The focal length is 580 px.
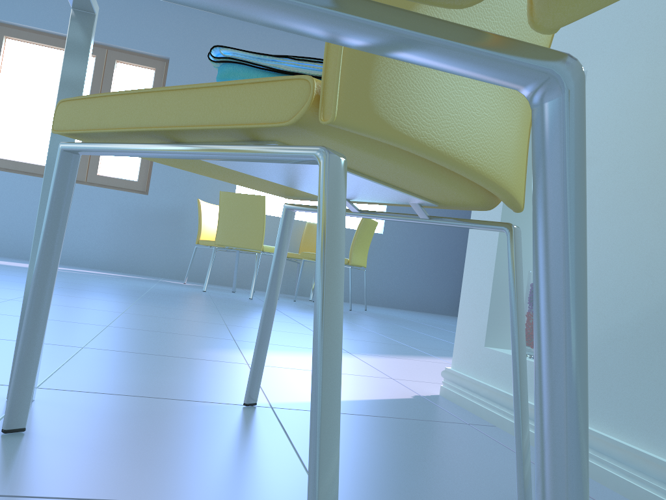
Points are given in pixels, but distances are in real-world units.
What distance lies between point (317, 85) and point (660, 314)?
566mm

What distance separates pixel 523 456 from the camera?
0.63 m

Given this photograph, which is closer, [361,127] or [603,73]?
[361,127]

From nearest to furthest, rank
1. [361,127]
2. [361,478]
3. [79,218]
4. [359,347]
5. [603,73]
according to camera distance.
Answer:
[361,127] < [361,478] < [603,73] < [359,347] < [79,218]

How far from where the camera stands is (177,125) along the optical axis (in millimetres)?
512

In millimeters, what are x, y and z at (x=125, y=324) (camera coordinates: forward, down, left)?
(1691, 218, 609)

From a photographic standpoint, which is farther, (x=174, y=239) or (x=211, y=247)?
(x=174, y=239)

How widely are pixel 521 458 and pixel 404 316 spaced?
3912 millimetres

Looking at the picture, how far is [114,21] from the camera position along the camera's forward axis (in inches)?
201

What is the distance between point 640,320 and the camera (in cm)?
76

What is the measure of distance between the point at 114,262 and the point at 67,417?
15.2 feet

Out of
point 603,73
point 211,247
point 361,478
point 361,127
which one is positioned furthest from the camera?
point 211,247

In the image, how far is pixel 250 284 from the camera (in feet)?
17.6

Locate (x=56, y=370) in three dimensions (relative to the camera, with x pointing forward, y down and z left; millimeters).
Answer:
(987, 206, 474)

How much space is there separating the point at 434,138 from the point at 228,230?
3.58 m

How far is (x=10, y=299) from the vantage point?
1.90m

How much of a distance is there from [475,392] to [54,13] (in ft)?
17.2

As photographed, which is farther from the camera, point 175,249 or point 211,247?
point 175,249

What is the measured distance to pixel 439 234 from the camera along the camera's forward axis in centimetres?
583

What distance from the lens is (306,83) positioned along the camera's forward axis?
1.40 ft

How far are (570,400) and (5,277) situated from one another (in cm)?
304

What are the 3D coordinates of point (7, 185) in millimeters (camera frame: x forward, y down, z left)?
(4876, -542, 2752)

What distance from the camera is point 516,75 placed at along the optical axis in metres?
0.21
